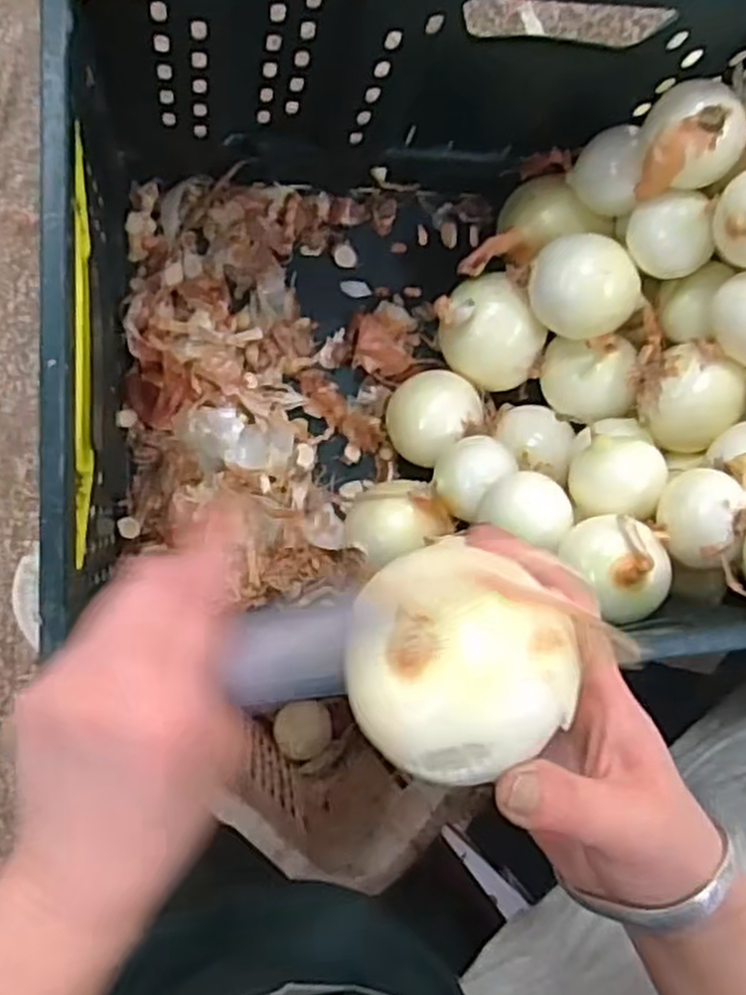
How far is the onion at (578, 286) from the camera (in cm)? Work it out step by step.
Opposite edges: (526, 286), (641, 286)
Real size ~ 9.3 cm
Apparent size = 641 - 526 = 115 px
Focal length ~ 790 px
Depth = focal length * real size / apparent size = 790 * 9.3 / 115 = 63.9 cm
